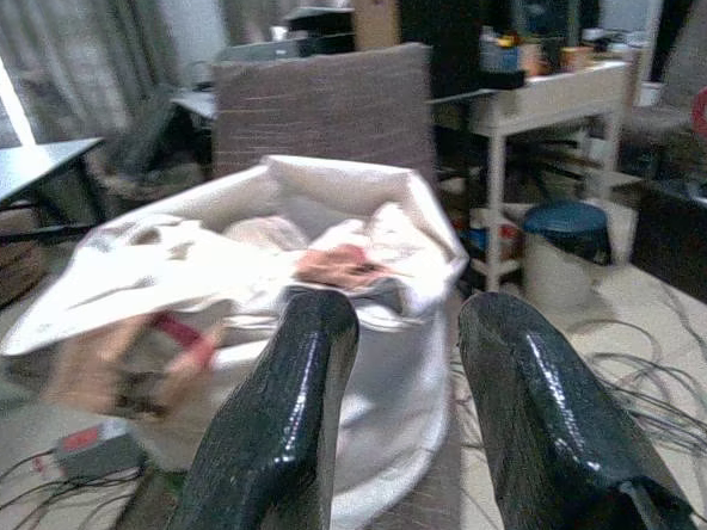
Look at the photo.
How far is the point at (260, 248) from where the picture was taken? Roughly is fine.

Roughly 0.58 metres.

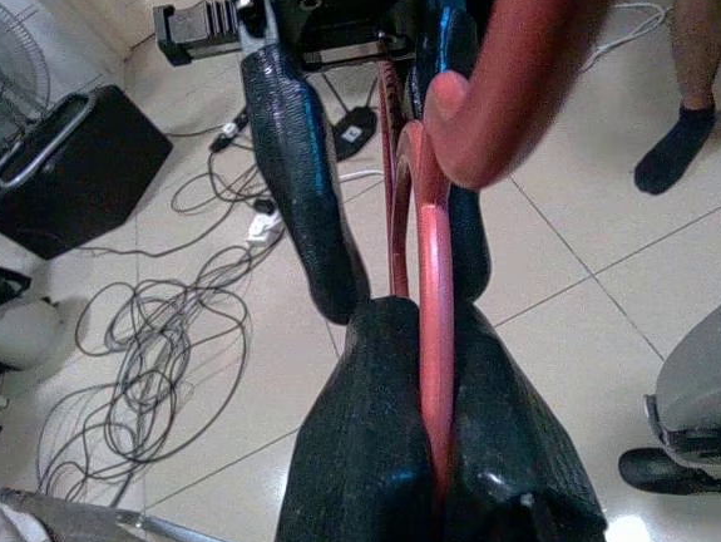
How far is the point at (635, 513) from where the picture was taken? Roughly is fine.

Roughly 0.73 metres.

